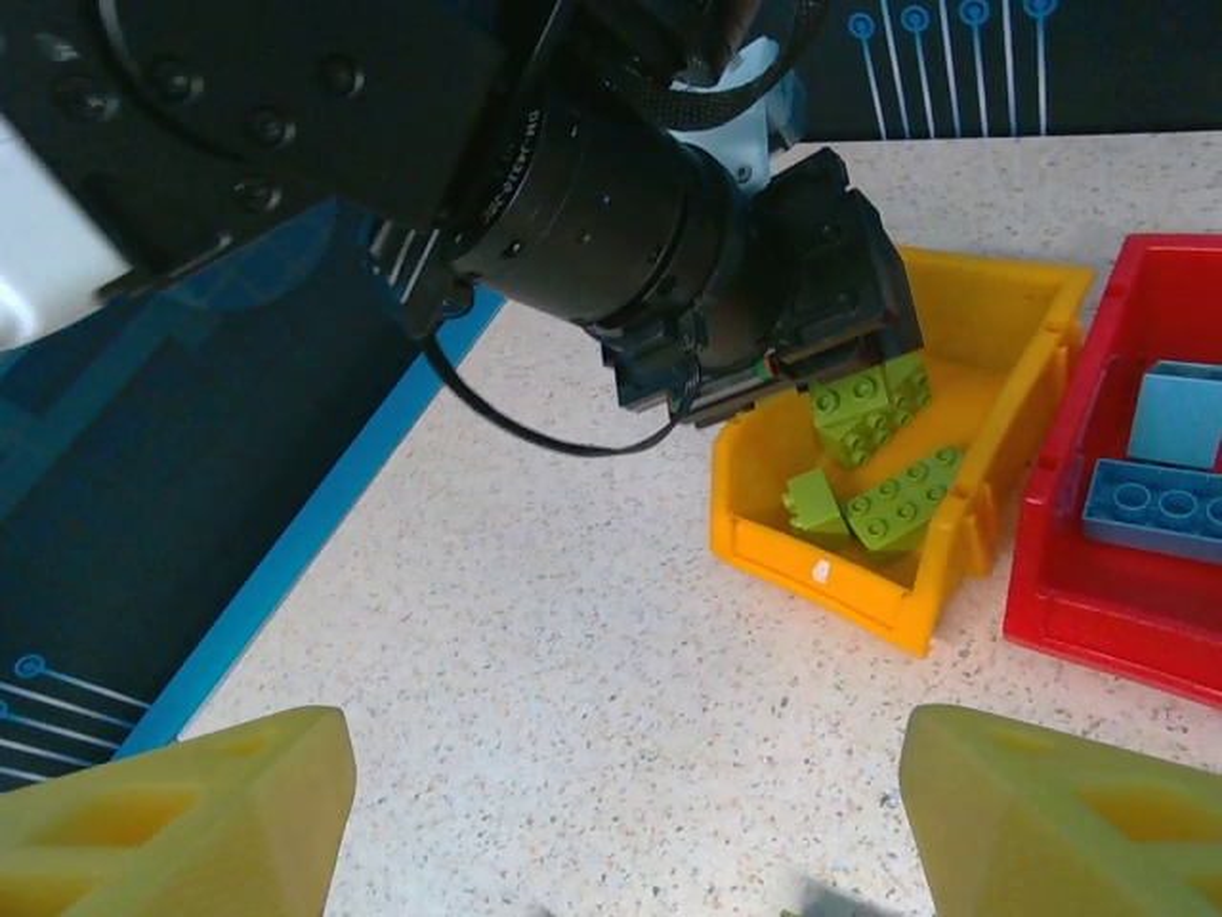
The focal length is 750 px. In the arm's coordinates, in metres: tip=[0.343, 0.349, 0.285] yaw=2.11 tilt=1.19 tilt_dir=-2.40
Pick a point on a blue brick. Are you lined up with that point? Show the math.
Blue brick: at (1148, 507)
Going straight down, the gripper lands: below the image
Gap right in the image ~ 0.129 m
Gap up in the image ~ 0.153 m
Image right, in the arm's axes = (cos(yaw), sin(yaw)) = (cos(2.11), sin(2.11)) = (-0.513, 0.858)
Image up, in the arm's axes = (-sin(yaw), cos(yaw)) = (-0.858, -0.513)
Move = gap right * image right + gap up * image up = 0.129 * (-0.513, 0.858) + 0.153 * (-0.858, -0.513) = (-0.197, 0.032) m
Target = tip + move = (0.343, 0.349) + (-0.197, 0.032) = (0.146, 0.381) m
Length of the move = sqrt((-0.197)**2 + 0.032**2) = 0.200 m
Lined up (within 0.02 m)? 0.200 >= 0.02, so no
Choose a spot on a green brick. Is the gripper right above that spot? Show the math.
Green brick: at (816, 520)
Going straight down, the gripper lands: below the image
Gap right in the image ~ -0.007 m
Gap up in the image ~ 0.181 m
Image right, in the arm's axes = (cos(yaw), sin(yaw)) = (cos(2.11), sin(2.11)) = (-0.513, 0.858)
Image up, in the arm's axes = (-sin(yaw), cos(yaw)) = (-0.858, -0.513)
Move = gap right * image right + gap up * image up = -0.007 * (-0.513, 0.858) + 0.181 * (-0.858, -0.513) = (-0.152, -0.099) m
Target = tip + move = (0.343, 0.349) + (-0.152, -0.099) = (0.191, 0.250) m
Length of the move = sqrt((-0.152)**2 + (-0.099)**2) = 0.181 m
Lined up (within 0.02 m)? 0.181 >= 0.02, so no
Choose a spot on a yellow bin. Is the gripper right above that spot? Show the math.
Yellow bin: at (999, 319)
Going straight down, the gripper lands: below the image
Gap right in the image ~ 0.104 m
Gap up in the image ~ 0.255 m
Image right, in the arm's axes = (cos(yaw), sin(yaw)) = (cos(2.11), sin(2.11)) = (-0.513, 0.858)
Image up, in the arm's axes = (-sin(yaw), cos(yaw)) = (-0.858, -0.513)
Move = gap right * image right + gap up * image up = 0.104 * (-0.513, 0.858) + 0.255 * (-0.858, -0.513) = (-0.272, -0.042) m
Target = tip + move = (0.343, 0.349) + (-0.272, -0.042) = (0.071, 0.307) m
Length of the move = sqrt((-0.272)**2 + (-0.042)**2) = 0.275 m
Lined up (within 0.02 m)? 0.275 >= 0.02, so no
